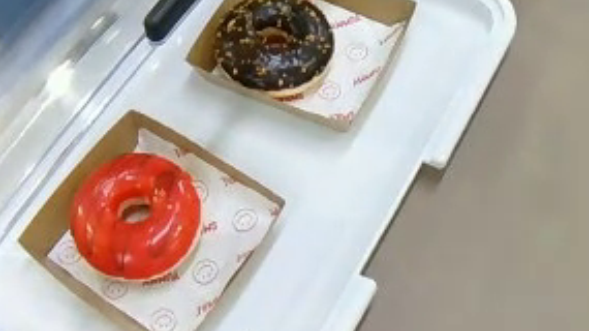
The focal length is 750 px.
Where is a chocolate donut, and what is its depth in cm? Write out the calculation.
Pixel: (273, 40)
Endpoints: (222, 23), (329, 62)
Size in the image = √((329 − 222)² + (62 − 23)²) = 114 px
Actual size ≈ 8.9 cm
Distance = focal length × actual size ÷ size in the image = 750 × 8.9 ÷ 114 = 58.6 cm
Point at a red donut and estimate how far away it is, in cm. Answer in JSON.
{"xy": [137, 212], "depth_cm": 49.3}
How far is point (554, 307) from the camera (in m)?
0.507
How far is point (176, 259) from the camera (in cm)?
47.7
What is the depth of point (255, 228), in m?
0.510
